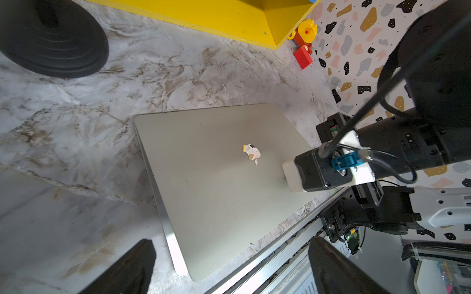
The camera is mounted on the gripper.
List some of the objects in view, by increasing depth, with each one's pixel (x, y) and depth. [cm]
1. yellow box: [267, 24], 47.6 cm
2. yellow toy: [307, 30], 51.8 cm
3. red toy block: [304, 59], 52.4 cm

